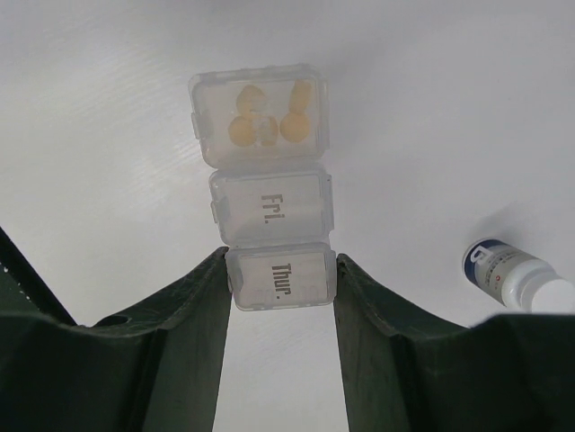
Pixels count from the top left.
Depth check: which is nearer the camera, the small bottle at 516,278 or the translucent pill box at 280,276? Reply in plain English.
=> Of the small bottle at 516,278 and the translucent pill box at 280,276, the lower depth value goes to the translucent pill box.
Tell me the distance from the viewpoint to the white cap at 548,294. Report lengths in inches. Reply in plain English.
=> The white cap at 548,294 is at a depth of 10.6in.
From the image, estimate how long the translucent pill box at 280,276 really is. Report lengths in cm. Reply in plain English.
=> Judging from the image, the translucent pill box at 280,276 is about 3.9cm long.
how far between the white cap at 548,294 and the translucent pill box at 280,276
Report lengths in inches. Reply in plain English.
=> The 3D distance between the white cap at 548,294 and the translucent pill box at 280,276 comes to 10.0in.
